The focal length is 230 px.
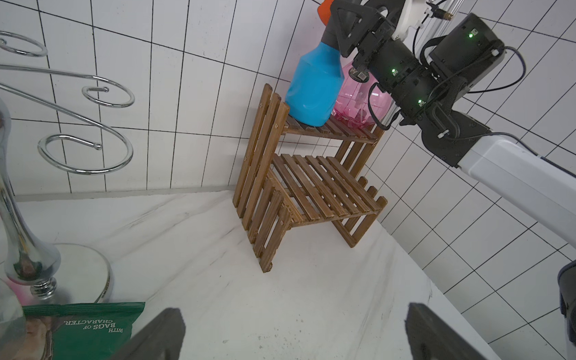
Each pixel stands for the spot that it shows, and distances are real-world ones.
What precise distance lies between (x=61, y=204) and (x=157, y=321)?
1.654 ft

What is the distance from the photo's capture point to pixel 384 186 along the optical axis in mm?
805

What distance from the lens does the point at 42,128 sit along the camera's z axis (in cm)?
35.7

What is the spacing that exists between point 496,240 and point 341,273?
40.6 centimetres

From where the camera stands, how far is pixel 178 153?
20.69 inches

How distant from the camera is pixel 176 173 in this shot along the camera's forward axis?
0.550m

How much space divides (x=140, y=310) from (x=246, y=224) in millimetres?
249

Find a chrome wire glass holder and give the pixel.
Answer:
[12, 208]

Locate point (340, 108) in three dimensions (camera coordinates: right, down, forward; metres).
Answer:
(0.117, -0.148, 0.518)

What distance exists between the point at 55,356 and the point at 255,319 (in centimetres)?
25.5

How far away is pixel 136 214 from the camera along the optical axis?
0.456 meters

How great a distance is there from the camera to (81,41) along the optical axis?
0.332m

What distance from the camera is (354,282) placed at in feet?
1.798

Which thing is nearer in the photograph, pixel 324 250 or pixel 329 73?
pixel 329 73

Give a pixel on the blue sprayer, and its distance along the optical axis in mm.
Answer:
[314,90], 404 mm

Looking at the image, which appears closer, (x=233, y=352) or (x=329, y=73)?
(x=233, y=352)

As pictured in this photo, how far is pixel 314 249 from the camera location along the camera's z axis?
0.576 meters

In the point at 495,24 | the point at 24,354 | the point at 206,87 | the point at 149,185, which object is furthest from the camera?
the point at 495,24

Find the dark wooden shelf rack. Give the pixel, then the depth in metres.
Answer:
[314, 189], 0.505 metres

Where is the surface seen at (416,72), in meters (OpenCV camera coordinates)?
(0.161, -0.127, 0.295)
